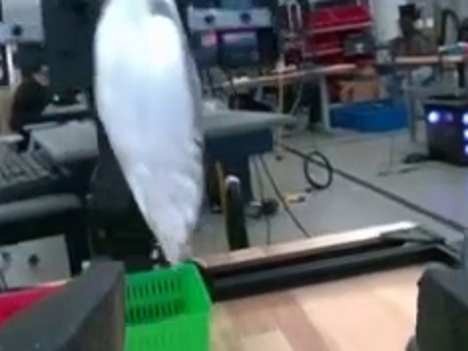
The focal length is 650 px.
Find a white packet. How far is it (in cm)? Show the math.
Position in the image: (144, 66)
Endpoints: (101, 116), (200, 112)
Size in pixels = sqrt((200 - 101)^2 + (116 - 112)^2) = 99 px
Real size ≈ 3.7 cm
Depth = focal length * real size / size in pixels = 650 * 3.7 / 99 = 24.3 cm
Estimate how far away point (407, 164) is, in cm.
522.4
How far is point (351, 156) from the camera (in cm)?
551.8
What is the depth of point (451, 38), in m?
5.213
